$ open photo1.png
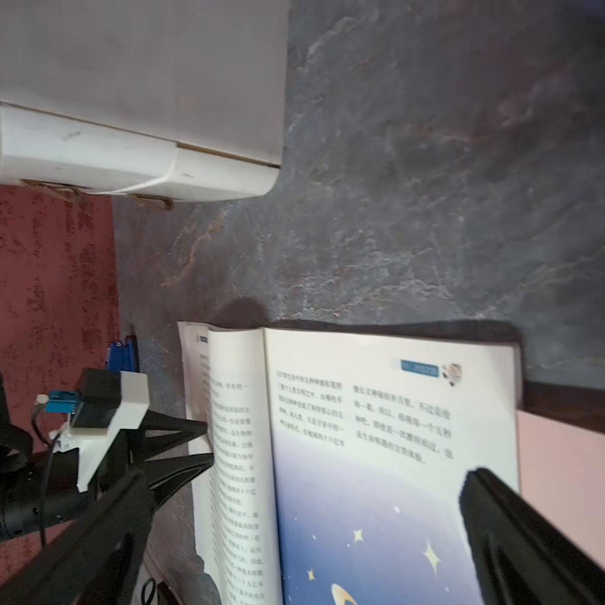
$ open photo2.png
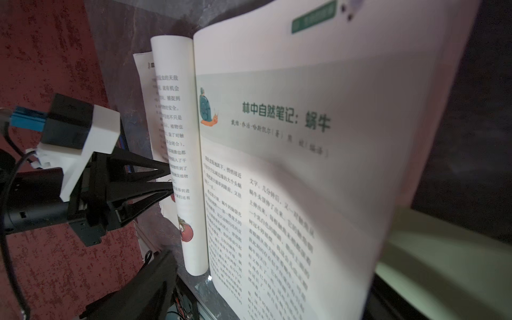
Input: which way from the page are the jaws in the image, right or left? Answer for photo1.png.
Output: Left
